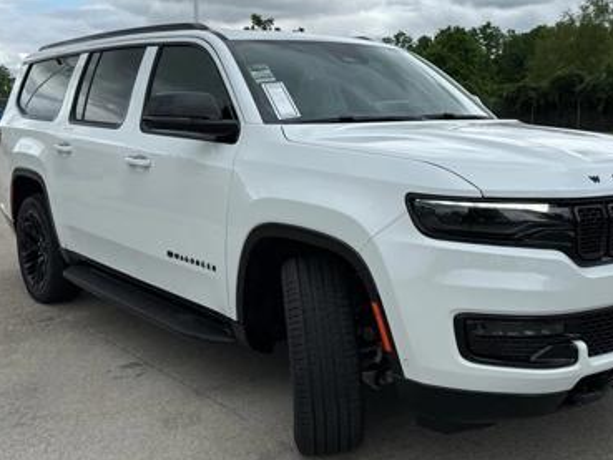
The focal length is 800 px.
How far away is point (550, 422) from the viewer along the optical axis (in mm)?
3612

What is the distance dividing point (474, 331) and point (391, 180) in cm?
59

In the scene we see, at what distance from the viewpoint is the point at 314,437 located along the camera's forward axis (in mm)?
3173

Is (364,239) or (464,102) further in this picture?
(464,102)

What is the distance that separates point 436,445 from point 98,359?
2108mm

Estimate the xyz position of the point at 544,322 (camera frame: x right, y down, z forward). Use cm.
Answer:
(79, 31, 262)

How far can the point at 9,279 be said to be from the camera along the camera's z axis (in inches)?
264

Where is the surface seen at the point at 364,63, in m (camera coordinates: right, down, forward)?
(0.32, -0.90, 4.28)

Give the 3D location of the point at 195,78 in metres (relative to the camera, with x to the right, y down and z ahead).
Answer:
(-0.56, -0.76, 4.04)

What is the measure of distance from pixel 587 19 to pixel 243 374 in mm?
56866

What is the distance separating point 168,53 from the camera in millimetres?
4278

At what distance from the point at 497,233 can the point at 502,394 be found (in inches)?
21.3

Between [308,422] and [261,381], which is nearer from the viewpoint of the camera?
[308,422]

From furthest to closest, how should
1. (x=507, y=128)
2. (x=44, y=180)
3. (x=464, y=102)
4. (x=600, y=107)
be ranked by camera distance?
(x=600, y=107)
(x=44, y=180)
(x=464, y=102)
(x=507, y=128)

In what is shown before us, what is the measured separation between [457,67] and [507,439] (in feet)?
203

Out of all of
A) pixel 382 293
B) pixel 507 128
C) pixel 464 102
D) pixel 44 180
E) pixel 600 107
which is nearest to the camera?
pixel 382 293

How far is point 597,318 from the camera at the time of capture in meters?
2.70

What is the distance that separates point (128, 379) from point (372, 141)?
200 centimetres

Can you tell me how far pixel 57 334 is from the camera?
5.13 meters

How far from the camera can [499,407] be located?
268cm

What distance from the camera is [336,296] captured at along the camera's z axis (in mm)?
3020

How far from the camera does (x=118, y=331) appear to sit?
16.9 feet

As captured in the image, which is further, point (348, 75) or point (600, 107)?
point (600, 107)
